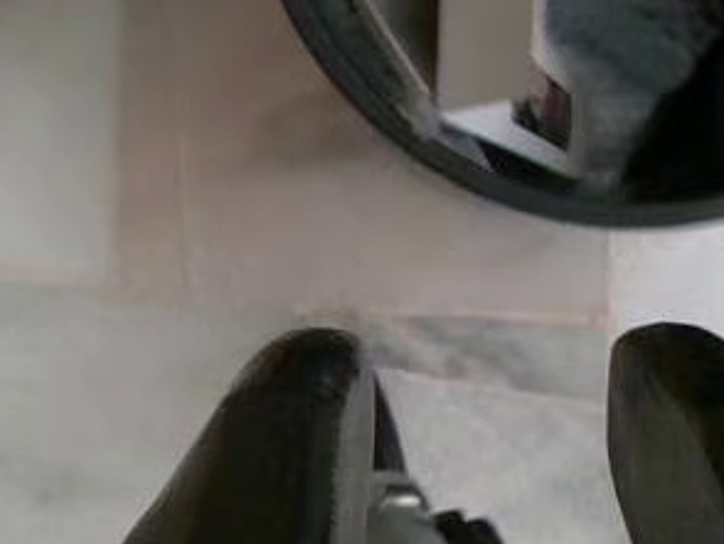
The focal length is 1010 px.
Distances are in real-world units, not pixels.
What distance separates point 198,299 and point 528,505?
250 mm

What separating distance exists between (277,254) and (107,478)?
0.590 feet

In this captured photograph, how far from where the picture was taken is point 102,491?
0.646 metres

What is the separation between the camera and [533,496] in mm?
634

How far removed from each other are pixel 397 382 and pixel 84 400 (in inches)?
7.88

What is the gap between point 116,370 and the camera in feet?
2.122

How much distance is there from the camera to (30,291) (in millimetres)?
651

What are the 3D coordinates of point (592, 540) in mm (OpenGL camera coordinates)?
(148, -173, -633)

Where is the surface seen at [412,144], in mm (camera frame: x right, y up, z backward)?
(21, 52, -410)

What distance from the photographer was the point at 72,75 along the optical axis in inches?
25.55

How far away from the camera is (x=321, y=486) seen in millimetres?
69

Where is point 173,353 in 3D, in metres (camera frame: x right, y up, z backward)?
(-0.120, -0.052, -0.645)

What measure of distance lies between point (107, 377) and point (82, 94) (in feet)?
0.596

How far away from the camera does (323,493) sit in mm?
68

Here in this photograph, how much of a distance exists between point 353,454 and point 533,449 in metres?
0.573

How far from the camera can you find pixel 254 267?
2.109 ft

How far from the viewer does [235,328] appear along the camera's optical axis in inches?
25.33
